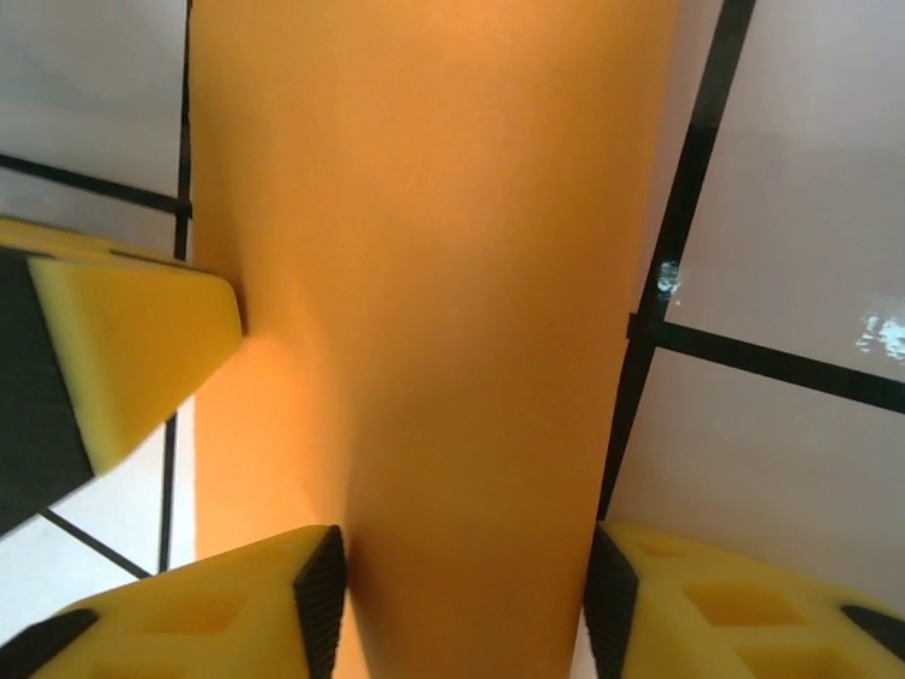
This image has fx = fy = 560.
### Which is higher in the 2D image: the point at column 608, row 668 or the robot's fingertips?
the robot's fingertips

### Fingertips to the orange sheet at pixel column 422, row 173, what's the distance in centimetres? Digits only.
6.2

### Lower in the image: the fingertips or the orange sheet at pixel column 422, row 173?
the fingertips

